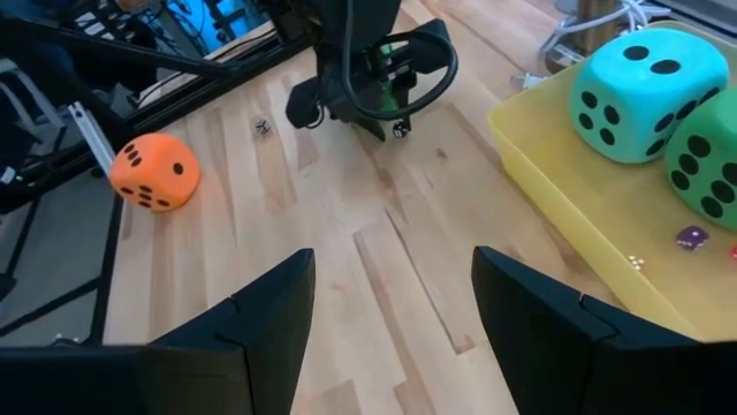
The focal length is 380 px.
- Judged from the camera's view, is the sentence 'the bright green die near (703, 145) is not on the gripper's right' true or false?
a) true
b) false
- b
- From the camera's view, which way would the bright green die near (703, 145) have to be slid to move it away from the gripper, right or left?
a) left
b) right
- b
- If you stood in front of the camera, facing it, which way, left or right, would you turn your head to look straight at the small purple die near (692, 238)?
a) right
b) left
- b
